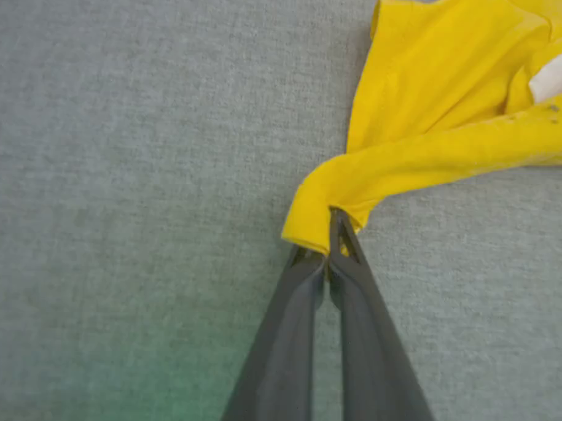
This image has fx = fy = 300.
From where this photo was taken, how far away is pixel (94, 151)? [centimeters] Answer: About 10.8cm
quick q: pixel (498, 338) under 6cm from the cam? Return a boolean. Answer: False
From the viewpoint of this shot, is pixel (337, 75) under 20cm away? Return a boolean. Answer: True
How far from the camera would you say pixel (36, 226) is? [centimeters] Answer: About 10.3cm
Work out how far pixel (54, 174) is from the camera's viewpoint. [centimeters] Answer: About 10.6cm
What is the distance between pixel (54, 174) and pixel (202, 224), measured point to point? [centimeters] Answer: About 5.3cm
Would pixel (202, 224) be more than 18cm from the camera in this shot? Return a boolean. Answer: False
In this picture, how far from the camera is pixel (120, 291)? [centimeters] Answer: About 9.8cm
